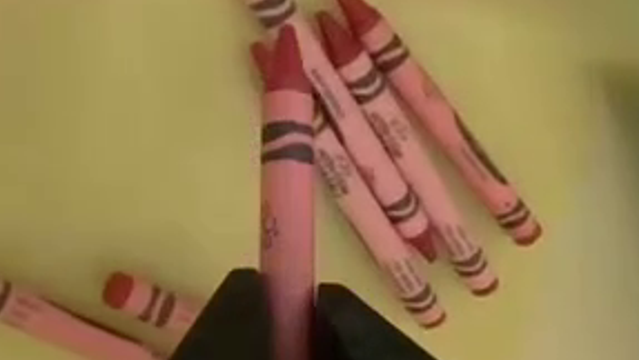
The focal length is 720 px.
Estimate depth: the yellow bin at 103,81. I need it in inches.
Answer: 5.9 in
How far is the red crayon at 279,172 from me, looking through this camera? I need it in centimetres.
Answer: 10.5 cm
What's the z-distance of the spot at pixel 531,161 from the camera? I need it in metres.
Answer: 0.207 m
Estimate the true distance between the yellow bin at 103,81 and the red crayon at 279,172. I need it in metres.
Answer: 0.063 m
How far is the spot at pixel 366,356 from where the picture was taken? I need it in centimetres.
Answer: 8.0 cm
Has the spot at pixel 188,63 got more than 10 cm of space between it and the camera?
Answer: yes
